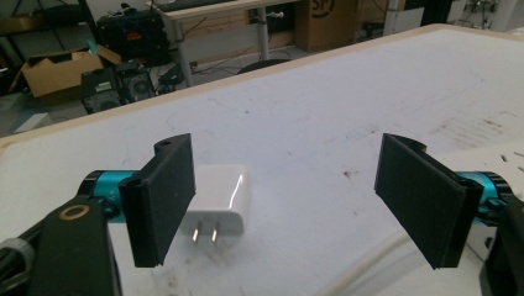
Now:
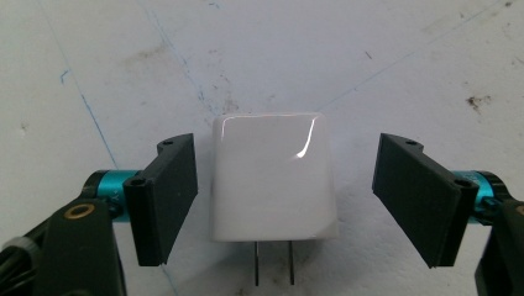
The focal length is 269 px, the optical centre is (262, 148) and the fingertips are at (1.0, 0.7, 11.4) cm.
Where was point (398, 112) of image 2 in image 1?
[302, 179]
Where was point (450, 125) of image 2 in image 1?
[332, 184]
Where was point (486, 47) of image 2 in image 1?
[358, 149]
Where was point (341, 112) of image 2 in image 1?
[269, 179]
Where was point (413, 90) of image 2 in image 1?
[312, 169]
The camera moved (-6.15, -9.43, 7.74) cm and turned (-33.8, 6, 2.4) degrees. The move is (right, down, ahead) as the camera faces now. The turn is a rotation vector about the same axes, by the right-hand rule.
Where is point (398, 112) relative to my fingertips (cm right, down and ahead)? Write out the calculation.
Same point in image 1: (302, 179)
Lens distortion: small
Without the rotation = (302, 179) rotated by (33.8, -6, -2.4) degrees = (273, 9)
Parallax in x = 273 - 398 = -125 px
Pixels from centre = 273 - 262 = 11 px
Depth = (focal length * move right - pixels from centre * move ahead) / parallax = (269 * (-6.15) - 11 * 7.74) / (-125) = (-1654.35 - 85.14) / (-125) = -1739.49 / (-125) = 13.9 cm
Right of the camera = (x - centre x) * depth / focal length = (398 - 262) * 13.9 / 269 = 7.0 cm
Down from the camera = (y - centre y) * depth / focal length = (112 - 148) * 13.9 / 269 = -1.9 cm
Offset = (right, down, depth) - fingertips = (7.0, -1.9, 13.9) - (1.0, 0.7, 11.4) = (6.0, -2.6, 2.5) cm
Would closing now pinch that exact spot? no
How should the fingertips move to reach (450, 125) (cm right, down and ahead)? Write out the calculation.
Same point in image 1: (332, 184)
Lens distortion: small
Without the rotation = (332, 184) rotated by (33.8, -6, -2.4) degrees = (306, 14)
Parallax in x = 306 - 450 = -144 px
Pixels from centre = 306 - 262 = 44 px
Depth = (focal length * move right - pixels from centre * move ahead) / parallax = (269 * (-6.15) - 44 * 7.74) / (-144) = (-1654.35 - 340.56) / (-144) = -1994.91 / (-144) = 13.9 cm
Right of the camera = (x - centre x) * depth / focal length = (450 - 262) * 13.9 / 269 = 9.7 cm
Down from the camera = (y - centre y) * depth / focal length = (125 - 148) * 13.9 / 269 = -1.2 cm
Offset = (right, down, depth) - fingertips = (9.7, -1.2, 13.9) - (1.0, 0.7, 11.4) = (8.7, -1.9, 2.5) cm
Would closing now pinch that exact spot? no
